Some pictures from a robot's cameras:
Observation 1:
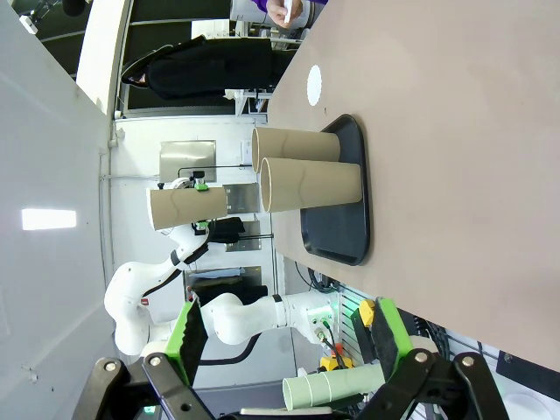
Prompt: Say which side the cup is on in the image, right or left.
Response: left

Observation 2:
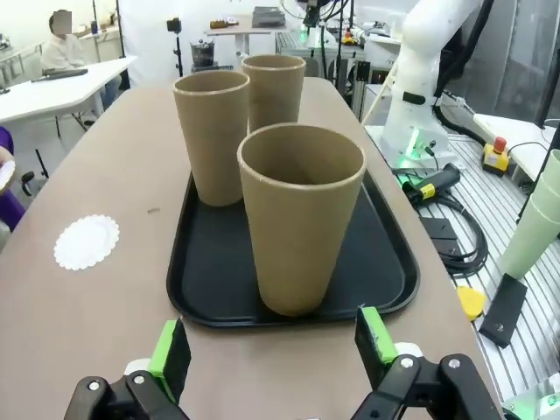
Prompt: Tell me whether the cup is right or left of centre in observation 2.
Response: right

